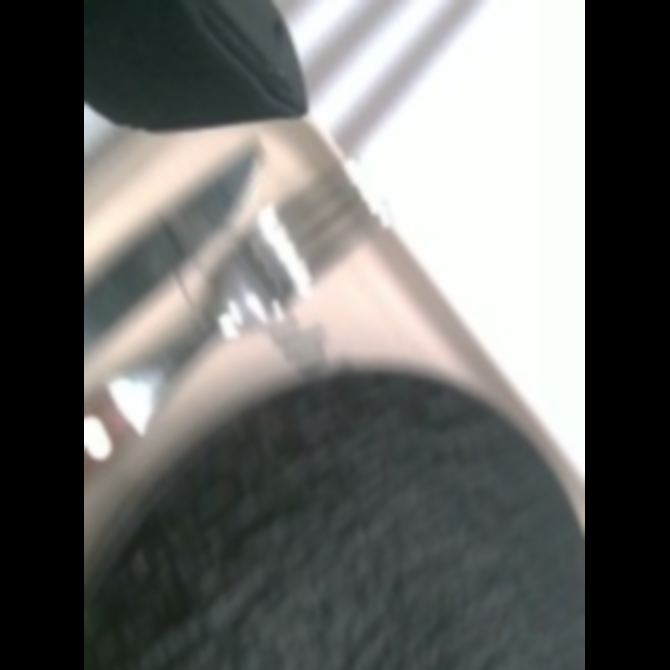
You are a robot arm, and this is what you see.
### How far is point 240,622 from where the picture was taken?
From where the picture was taken, point 240,622 is about 18.5 centimeters away.

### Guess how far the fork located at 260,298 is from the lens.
The fork located at 260,298 appears at a camera distance of 21.7 centimeters.

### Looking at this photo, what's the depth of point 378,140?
The range from the camera to point 378,140 is 26.1 centimeters.

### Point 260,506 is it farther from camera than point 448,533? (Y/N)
N

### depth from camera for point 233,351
Point 233,351 appears at a camera distance of 20.9 centimeters.

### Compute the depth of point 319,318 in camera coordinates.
The depth of point 319,318 is 22.9 centimeters.

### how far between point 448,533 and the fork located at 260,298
The vector from point 448,533 to the fork located at 260,298 has a length of 9.6 centimeters.

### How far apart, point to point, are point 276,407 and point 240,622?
Point 276,407 and point 240,622 sit about 5.9 centimeters from each other.

